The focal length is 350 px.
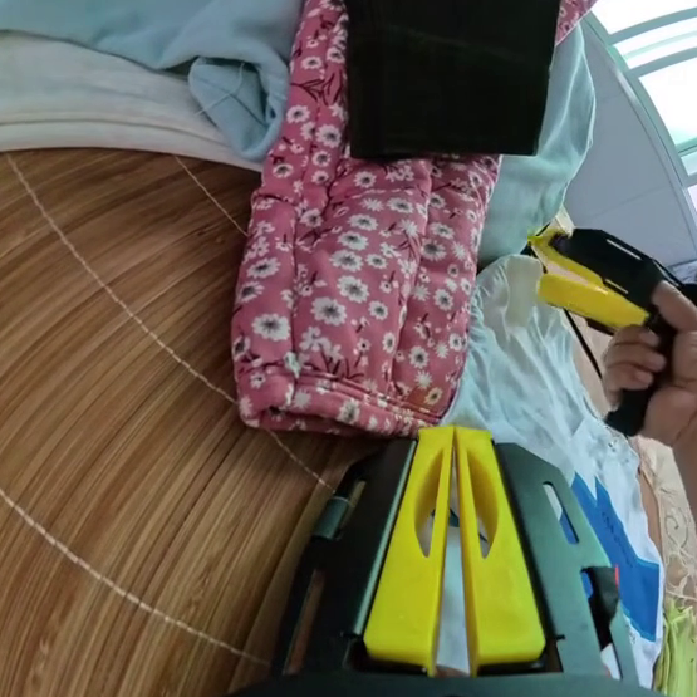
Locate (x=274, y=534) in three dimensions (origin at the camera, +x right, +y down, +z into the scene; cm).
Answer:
(-3.3, 7.0, 12.8)

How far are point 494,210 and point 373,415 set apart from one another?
0.857 feet

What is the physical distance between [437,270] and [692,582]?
1.223 m

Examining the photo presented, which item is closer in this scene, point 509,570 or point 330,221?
point 509,570

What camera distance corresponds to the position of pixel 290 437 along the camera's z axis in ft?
0.507

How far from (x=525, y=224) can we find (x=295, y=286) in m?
0.316

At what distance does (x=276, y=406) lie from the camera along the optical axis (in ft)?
0.445

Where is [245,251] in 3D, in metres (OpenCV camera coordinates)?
(-0.052, -0.049, 0.179)

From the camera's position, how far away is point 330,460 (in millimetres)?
162

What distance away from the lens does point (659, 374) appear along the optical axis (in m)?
0.179

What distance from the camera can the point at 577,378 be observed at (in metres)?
0.458

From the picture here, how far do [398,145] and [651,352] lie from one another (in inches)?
8.11

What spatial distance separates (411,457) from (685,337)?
20.9 cm

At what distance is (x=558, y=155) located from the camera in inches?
14.00

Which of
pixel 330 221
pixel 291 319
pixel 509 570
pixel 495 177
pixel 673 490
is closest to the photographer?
pixel 509 570

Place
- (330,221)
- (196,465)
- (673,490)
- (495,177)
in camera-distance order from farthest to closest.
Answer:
(673,490) > (495,177) > (330,221) > (196,465)

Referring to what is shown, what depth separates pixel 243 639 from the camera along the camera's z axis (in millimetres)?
99

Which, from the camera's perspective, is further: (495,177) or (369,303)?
(495,177)

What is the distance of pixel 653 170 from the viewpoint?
158.9 cm

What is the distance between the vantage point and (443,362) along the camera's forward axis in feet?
0.628

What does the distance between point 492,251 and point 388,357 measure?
0.829 feet

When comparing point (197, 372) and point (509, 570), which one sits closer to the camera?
point (509, 570)

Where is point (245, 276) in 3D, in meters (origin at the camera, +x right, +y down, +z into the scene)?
(-0.048, -0.034, 0.166)
